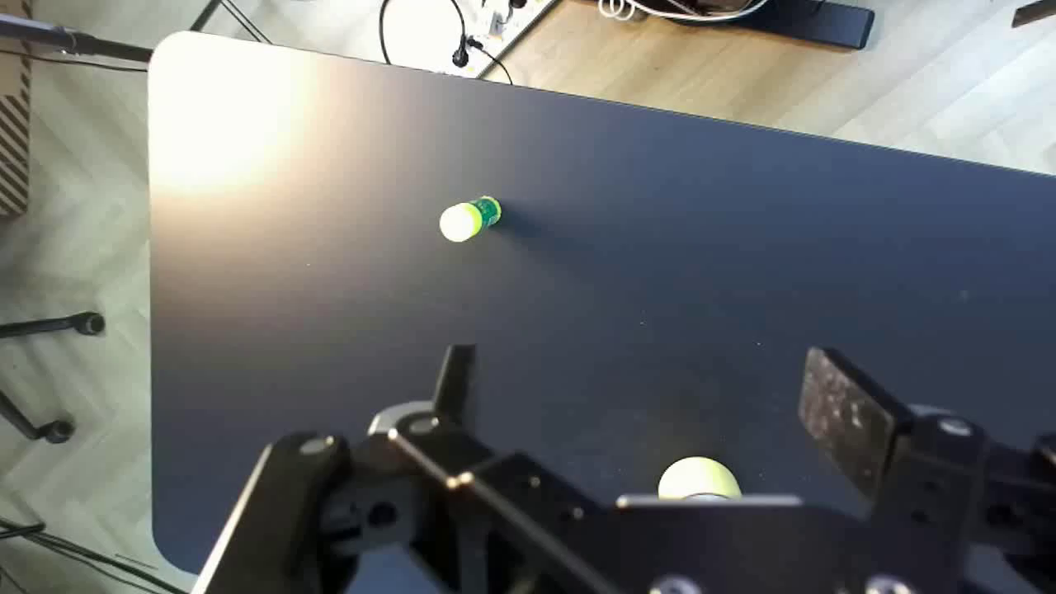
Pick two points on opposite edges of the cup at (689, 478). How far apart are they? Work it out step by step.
True size: about 8.0 cm
Edge pixels: (660, 478), (736, 478)
Size in pixels = 736 - 660 = 76 px
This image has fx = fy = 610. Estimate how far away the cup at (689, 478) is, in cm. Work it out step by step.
Depth = focal length * true size / size in pixels = 610 * 8.0 / 76 = 64.2 cm
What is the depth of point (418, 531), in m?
0.116
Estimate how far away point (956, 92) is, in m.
1.255
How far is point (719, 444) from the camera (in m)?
0.670
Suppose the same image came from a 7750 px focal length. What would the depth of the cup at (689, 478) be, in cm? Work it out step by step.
Depth = focal length * true size / size in pixels = 7750 * 8.0 / 76 = 815.8 cm
